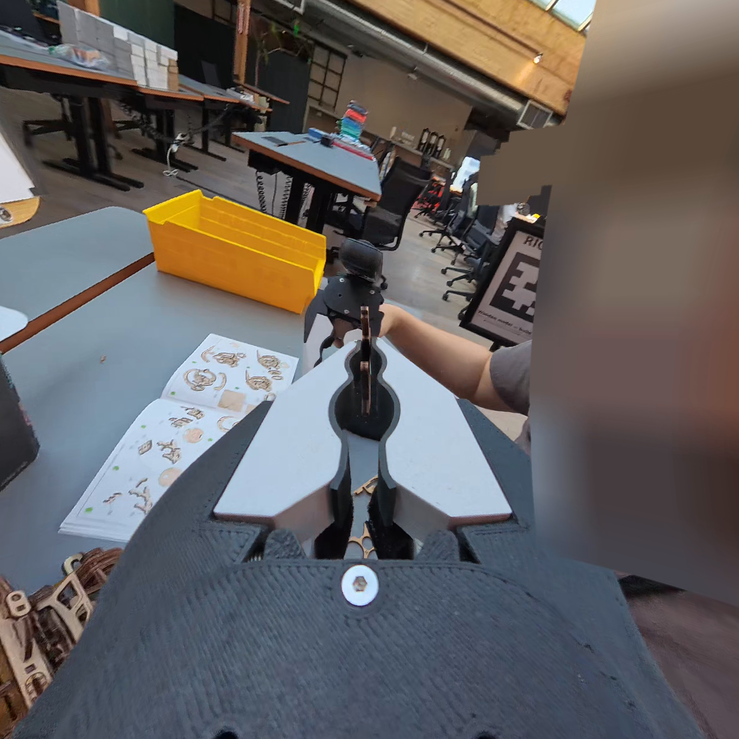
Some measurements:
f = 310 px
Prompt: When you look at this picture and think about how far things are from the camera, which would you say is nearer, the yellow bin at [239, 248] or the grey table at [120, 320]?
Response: The nearer one is the grey table.

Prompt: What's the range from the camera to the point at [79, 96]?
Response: Somewhere near 1918 mm.

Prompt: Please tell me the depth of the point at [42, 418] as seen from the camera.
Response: Somewhere near 306 mm.

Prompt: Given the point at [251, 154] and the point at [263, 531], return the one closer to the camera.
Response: That would be the point at [263, 531].

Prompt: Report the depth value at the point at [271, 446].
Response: Estimated at 80 mm.

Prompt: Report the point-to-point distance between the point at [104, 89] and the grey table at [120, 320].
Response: Roughly 2683 mm.

